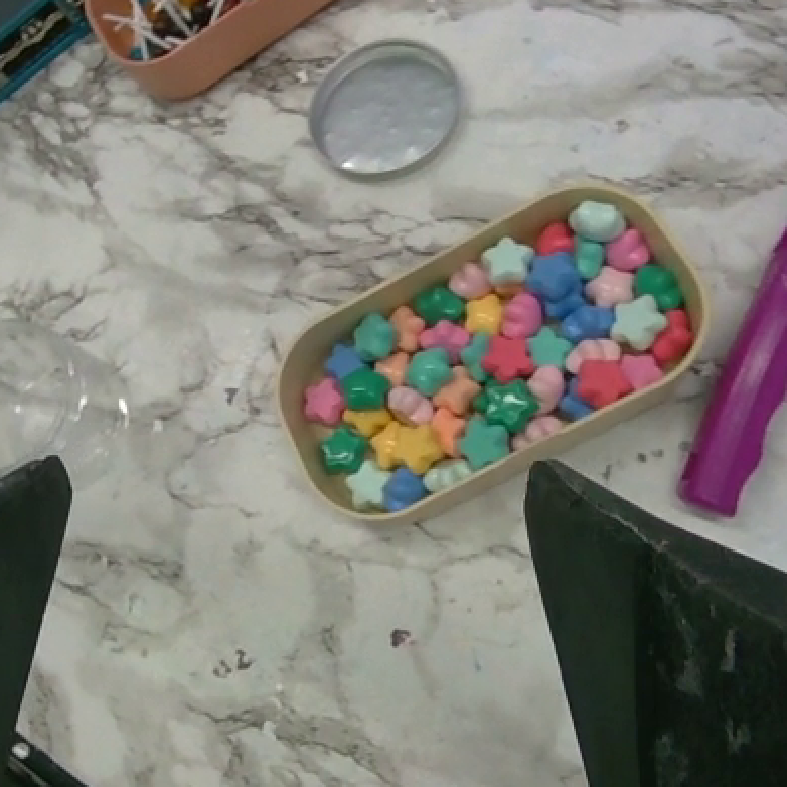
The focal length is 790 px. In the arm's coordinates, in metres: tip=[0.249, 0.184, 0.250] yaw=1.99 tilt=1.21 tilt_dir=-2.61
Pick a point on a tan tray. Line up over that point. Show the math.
Tan tray: at (304, 361)
Where the gripper would land: (468, 576)
Gap right in the picture ~ -0.069 m
Gap up in the picture ~ 0.103 m
Picture right, in the arm's axes = (cos(yaw), sin(yaw)) = (cos(1.99), sin(1.99)) = (-0.407, 0.913)
Picture up, in the arm's axes = (-sin(yaw), cos(yaw)) = (-0.913, -0.407)
Move = gap right * picture right + gap up * picture up = -0.069 * (-0.407, 0.913) + 0.103 * (-0.913, -0.407) = (-0.066, -0.105) m
Goal = tip + move = (0.249, 0.184) + (-0.066, -0.105) = (0.183, 0.079) m
Length of the move = sqrt((-0.066)**2 + (-0.105)**2) = 0.124 m
Lined up before moving (within 0.02 m)? 0.124 >= 0.02, so no
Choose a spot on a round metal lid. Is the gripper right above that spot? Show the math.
Round metal lid: at (385, 109)
Where the gripper would land: (468, 576)
Gap right in the picture ~ -0.028 m
Gap up in the picture ~ 0.257 m
Picture right, in the arm's axes = (cos(yaw), sin(yaw)) = (cos(1.99), sin(1.99)) = (-0.407, 0.913)
Picture up, in the arm's axes = (-sin(yaw), cos(yaw)) = (-0.913, -0.407)
Move = gap right * picture right + gap up * picture up = -0.028 * (-0.407, 0.913) + 0.257 * (-0.913, -0.407) = (-0.223, -0.130) m
Goal = tip + move = (0.249, 0.184) + (-0.223, -0.130) = (0.026, 0.054) m
Length of the move = sqrt((-0.223)**2 + (-0.130)**2) = 0.258 m
Lined up (within 0.02 m)? 0.258 >= 0.02, so no
